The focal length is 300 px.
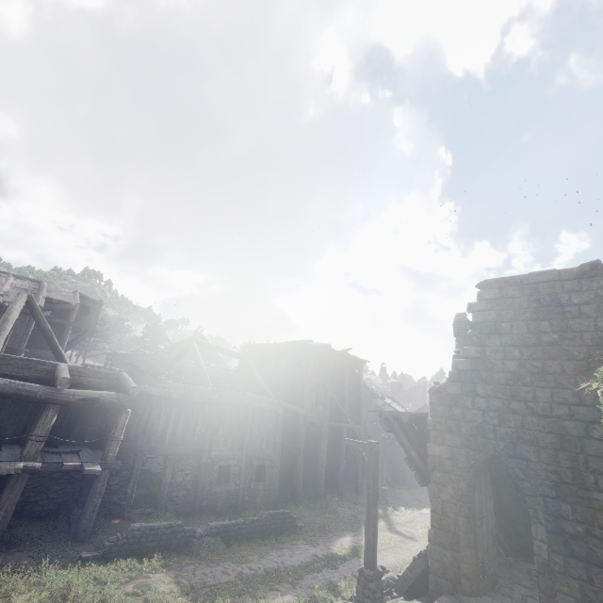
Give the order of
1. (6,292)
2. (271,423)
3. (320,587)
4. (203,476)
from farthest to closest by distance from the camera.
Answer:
1. (6,292)
2. (271,423)
3. (203,476)
4. (320,587)

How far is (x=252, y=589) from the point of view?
9055mm

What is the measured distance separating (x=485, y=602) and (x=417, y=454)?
4.20 metres

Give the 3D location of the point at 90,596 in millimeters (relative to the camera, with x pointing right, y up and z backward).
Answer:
(-4884, -6850, -6992)

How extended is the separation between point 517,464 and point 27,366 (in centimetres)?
1723

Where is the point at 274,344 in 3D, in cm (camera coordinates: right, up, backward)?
(-232, -370, -2602)

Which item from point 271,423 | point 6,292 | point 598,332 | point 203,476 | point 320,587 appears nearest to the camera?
point 598,332

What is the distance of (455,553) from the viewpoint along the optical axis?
9.10 m

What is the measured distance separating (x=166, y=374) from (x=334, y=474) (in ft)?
54.3

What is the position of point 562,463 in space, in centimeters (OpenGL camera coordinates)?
(714, -443, -826)

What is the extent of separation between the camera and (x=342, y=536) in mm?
14570

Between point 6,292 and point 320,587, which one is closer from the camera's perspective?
point 320,587

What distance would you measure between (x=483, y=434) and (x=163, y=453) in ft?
44.1

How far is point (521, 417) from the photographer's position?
910 cm

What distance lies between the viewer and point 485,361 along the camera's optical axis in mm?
10141

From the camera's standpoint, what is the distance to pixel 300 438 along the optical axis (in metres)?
20.0

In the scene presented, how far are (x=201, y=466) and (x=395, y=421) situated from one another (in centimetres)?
998

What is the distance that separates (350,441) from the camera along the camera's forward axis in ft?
36.0

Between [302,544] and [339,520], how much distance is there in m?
5.26

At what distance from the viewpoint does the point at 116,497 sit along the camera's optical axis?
41.5ft

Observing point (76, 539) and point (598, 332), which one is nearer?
point (598, 332)

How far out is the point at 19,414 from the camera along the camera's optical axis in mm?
11172
